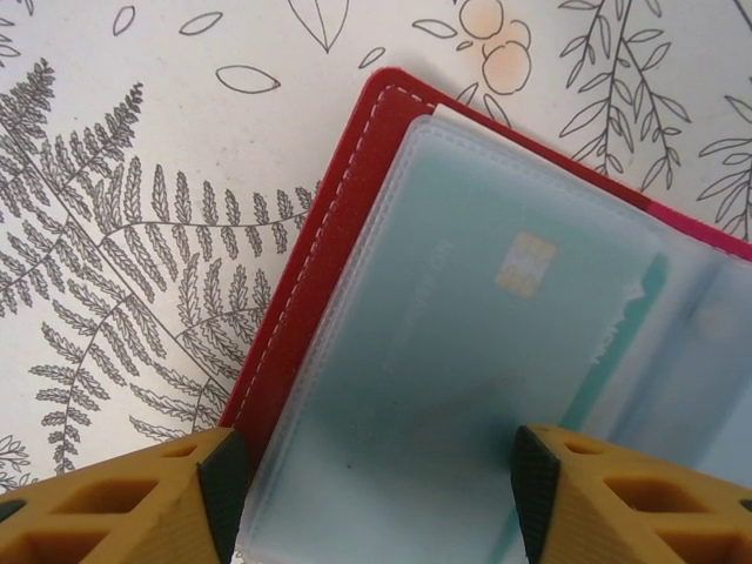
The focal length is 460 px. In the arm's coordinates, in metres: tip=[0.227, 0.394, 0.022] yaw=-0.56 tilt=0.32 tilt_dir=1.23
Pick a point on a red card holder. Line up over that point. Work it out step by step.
Red card holder: pixel (393, 99)
Where the gripper would land: (380, 448)
Gap right in the image: about 0.003 m
Gap up in the image: about 0.069 m
Image right, in the arm's axes = (cos(yaw), sin(yaw)) = (cos(-0.56), sin(-0.56)) = (0.847, -0.531)
Image up, in the arm's axes = (-sin(yaw), cos(yaw)) = (0.531, 0.847)
Move = gap right * image right + gap up * image up = 0.003 * (0.847, -0.531) + 0.069 * (0.531, 0.847) = (0.039, 0.057) m
New position = tip + move = (0.227, 0.394) + (0.039, 0.057) = (0.266, 0.451) m
Length of the move = sqrt(0.039^2 + 0.057^2) = 0.069 m
Lined up before the move (within 0.02 m)? 0.069 >= 0.02, so no
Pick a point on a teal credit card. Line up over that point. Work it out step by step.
Teal credit card: pixel (499, 287)
Where the gripper would land: (380, 448)
Gap right in the image: about 0.022 m
Gap up in the image: about 0.034 m
Image right, in the arm's axes = (cos(yaw), sin(yaw)) = (cos(-0.56), sin(-0.56)) = (0.847, -0.531)
Image up, in the arm's axes = (-sin(yaw), cos(yaw)) = (0.531, 0.847)
Move = gap right * image right + gap up * image up = 0.022 * (0.847, -0.531) + 0.034 * (0.531, 0.847) = (0.037, 0.017) m
New position = tip + move = (0.227, 0.394) + (0.037, 0.017) = (0.264, 0.411) m
Length of the move = sqrt(0.037^2 + 0.017^2) = 0.041 m
Lined up before the move (within 0.02 m)? 0.041 >= 0.02, so no
